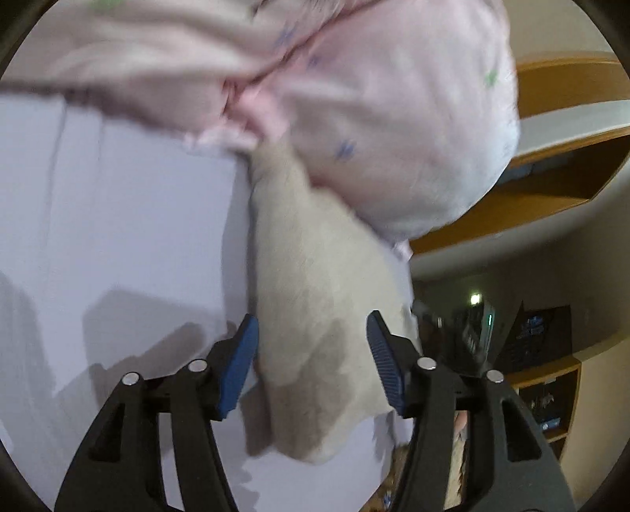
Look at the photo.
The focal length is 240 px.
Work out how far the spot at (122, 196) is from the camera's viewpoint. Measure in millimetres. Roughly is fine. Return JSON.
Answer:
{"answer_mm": 102}
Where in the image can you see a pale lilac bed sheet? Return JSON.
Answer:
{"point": [118, 221]}
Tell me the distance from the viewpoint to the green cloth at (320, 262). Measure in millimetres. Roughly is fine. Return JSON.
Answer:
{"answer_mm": null}
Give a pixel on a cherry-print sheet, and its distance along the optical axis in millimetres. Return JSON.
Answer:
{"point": null, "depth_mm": null}
